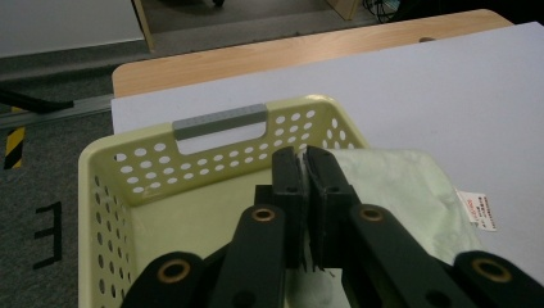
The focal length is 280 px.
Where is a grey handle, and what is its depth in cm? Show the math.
Location: (221, 121)
Edges: (173, 131), (267, 111)
Span in pixels = sqrt((267 - 173)^2 + (131 - 111)^2) = 96 px
Real span: about 7.9 cm
Distance from the camera = focal length * real span / span in pixels = 280 * 7.9 / 96 = 23.0 cm
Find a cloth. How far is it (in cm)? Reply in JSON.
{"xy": [411, 193], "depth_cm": 11.2}
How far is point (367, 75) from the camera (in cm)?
41.3
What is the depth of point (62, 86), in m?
1.17
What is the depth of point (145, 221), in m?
0.25
